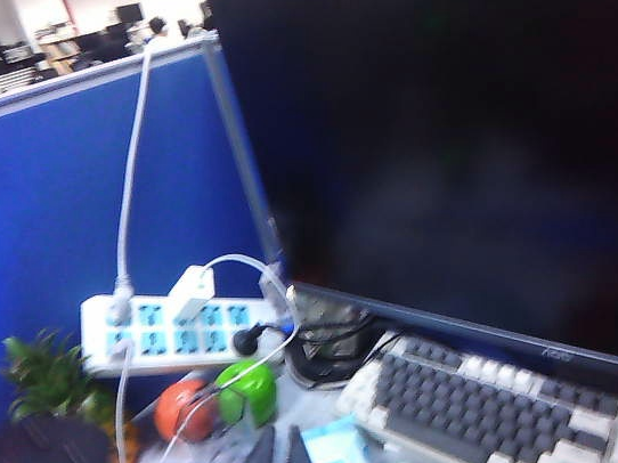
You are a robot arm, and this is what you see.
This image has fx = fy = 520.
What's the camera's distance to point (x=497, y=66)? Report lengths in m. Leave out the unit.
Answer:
0.339
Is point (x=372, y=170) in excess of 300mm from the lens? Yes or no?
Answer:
Yes
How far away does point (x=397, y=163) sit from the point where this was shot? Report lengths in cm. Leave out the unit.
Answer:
43.5
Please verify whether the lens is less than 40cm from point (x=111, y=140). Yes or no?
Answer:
No
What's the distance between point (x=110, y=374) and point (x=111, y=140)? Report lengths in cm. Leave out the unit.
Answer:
28.8
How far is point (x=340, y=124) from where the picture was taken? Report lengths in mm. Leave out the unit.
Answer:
453
